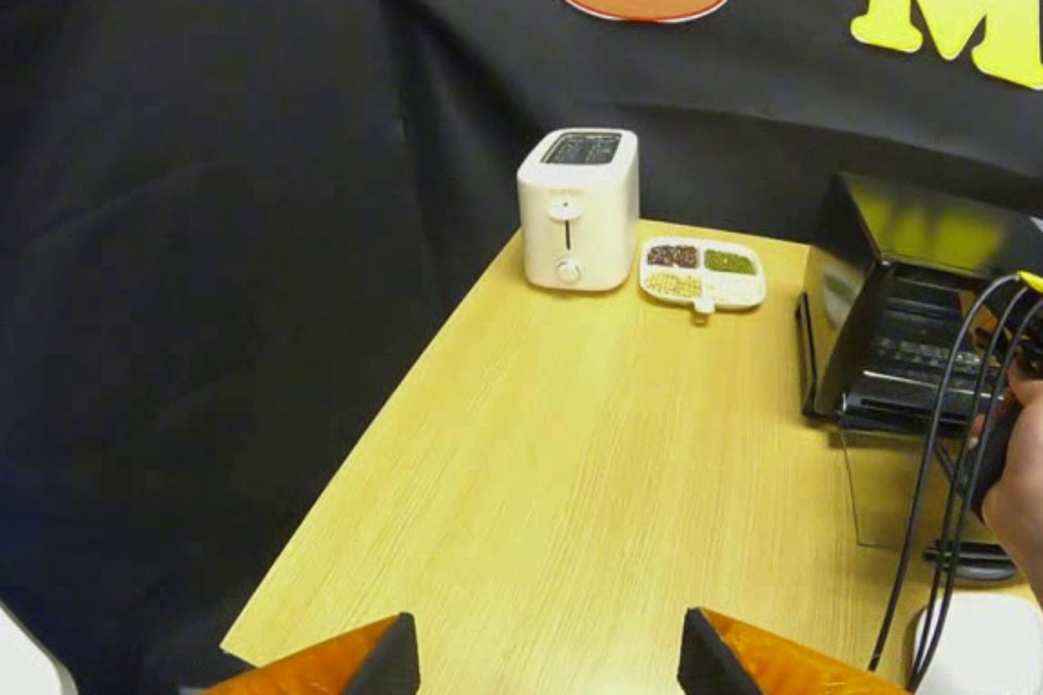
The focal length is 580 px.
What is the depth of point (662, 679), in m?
0.327
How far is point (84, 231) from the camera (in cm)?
44.5
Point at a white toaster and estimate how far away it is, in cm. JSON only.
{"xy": [577, 175], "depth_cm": 57.9}
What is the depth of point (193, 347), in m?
0.627
